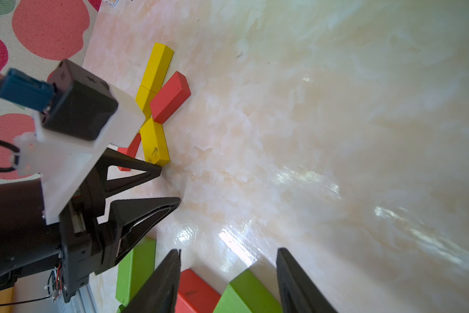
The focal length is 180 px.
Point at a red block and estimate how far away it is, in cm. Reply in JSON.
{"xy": [173, 93], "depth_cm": 22.0}
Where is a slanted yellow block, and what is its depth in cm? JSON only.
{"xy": [146, 95], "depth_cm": 25.7}
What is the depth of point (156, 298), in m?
0.070
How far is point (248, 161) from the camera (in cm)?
16.9
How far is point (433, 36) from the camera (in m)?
0.110
